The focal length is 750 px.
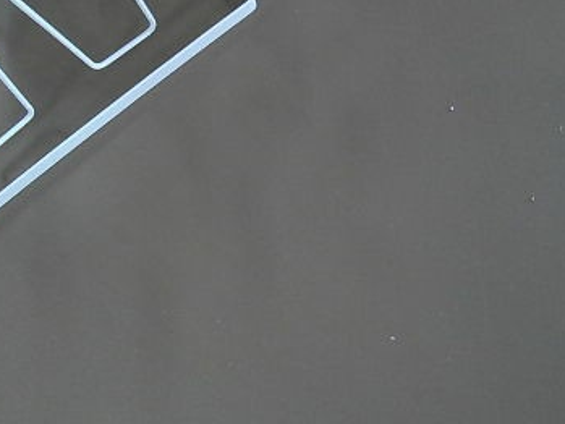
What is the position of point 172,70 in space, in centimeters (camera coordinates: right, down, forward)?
(-6.4, -8.2, 43.3)

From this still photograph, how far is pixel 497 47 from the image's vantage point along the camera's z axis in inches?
16.82

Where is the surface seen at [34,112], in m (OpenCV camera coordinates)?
(-0.144, -0.058, 0.432)

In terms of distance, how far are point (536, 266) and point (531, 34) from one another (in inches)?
5.17

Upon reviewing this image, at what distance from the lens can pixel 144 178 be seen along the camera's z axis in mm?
423

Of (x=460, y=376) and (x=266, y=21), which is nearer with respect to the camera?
(x=460, y=376)

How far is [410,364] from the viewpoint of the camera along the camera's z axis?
1.315 feet

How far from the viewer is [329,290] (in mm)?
409

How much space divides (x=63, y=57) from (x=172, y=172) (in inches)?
3.80

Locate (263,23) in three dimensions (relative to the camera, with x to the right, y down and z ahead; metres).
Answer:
(-0.011, -0.110, 0.435)

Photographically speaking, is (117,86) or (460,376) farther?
(117,86)

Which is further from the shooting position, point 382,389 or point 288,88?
point 288,88

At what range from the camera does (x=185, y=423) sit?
40.1 centimetres

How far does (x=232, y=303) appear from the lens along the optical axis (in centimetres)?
41.0

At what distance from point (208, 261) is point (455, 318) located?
136mm

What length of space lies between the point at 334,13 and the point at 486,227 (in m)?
0.149

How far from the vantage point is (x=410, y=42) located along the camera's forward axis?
1.410 ft

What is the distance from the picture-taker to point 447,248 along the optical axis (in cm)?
41.0

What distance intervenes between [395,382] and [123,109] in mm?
214

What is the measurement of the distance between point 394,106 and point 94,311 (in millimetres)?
202

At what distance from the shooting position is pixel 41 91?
1.425 feet
